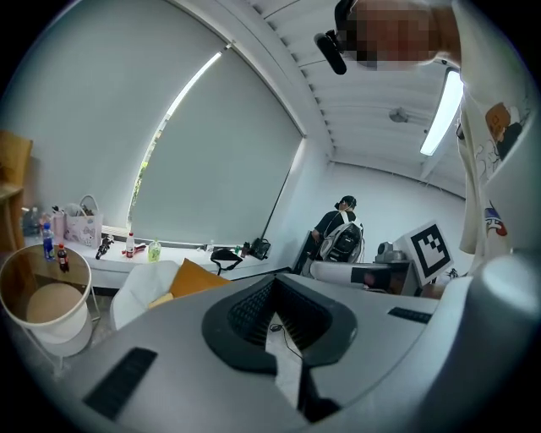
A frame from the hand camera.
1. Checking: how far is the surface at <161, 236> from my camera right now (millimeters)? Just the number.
957
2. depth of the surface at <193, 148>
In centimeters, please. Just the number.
95.8
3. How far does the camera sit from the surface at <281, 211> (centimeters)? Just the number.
212.2
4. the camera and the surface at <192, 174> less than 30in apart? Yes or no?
no
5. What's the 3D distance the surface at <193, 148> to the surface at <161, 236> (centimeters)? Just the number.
86.3
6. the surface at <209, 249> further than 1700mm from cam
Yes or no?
no
